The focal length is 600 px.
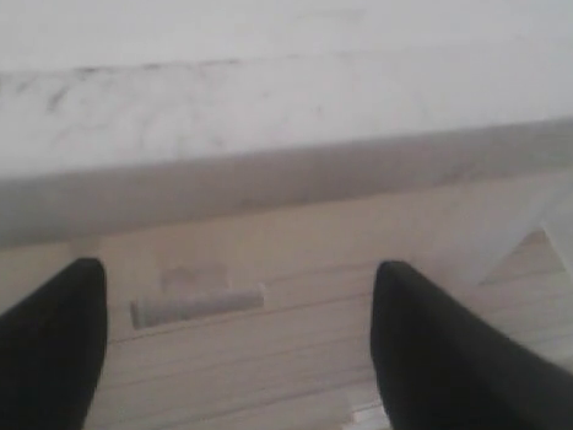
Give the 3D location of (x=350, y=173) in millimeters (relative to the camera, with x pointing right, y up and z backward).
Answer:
(10, 6, -95)

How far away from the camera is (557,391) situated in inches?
3.01

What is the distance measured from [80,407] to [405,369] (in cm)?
5.6

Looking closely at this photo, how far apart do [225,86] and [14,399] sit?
4.9 cm

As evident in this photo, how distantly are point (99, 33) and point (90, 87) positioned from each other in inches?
0.72

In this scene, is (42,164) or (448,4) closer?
(42,164)

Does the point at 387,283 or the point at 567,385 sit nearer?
the point at 567,385

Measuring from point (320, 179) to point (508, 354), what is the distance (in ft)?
0.12

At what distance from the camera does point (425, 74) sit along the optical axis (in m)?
0.10

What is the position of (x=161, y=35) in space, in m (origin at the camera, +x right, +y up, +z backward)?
(-0.021, 0.030, -0.098)

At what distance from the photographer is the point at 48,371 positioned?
8.7 cm

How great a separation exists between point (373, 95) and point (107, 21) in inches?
1.76

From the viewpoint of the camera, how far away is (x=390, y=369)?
113mm

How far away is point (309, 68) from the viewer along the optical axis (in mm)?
92

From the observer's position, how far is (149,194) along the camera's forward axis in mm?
85

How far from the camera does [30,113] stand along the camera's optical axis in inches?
3.04

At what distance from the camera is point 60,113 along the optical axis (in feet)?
0.26

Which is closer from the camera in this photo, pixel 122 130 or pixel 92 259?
pixel 122 130

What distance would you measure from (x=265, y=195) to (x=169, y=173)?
17 millimetres

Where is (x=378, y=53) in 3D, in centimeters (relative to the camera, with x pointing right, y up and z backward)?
(1.5, 2.6, -9.7)

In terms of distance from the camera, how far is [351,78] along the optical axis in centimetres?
9.3
